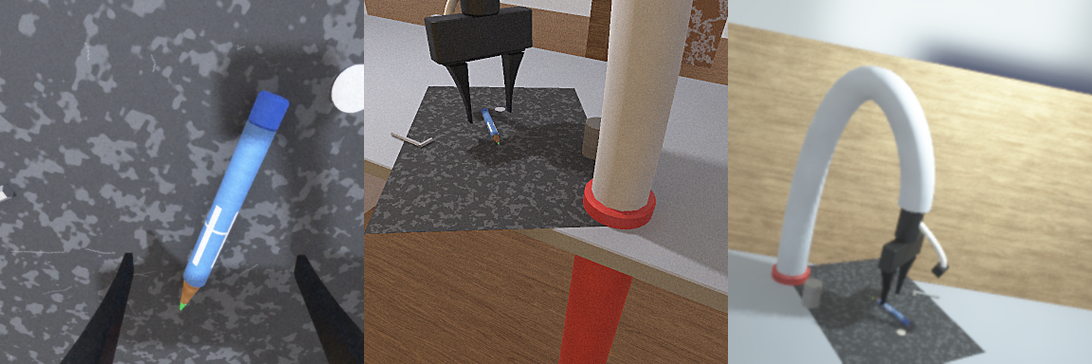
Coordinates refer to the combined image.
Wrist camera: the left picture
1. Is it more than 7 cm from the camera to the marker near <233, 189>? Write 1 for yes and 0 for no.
1
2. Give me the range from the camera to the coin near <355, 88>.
Around 12.4 cm.
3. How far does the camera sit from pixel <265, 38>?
Roughly 11.8 cm.
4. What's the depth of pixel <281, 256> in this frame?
About 16.5 cm from the camera.
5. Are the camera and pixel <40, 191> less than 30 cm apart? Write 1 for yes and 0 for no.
1
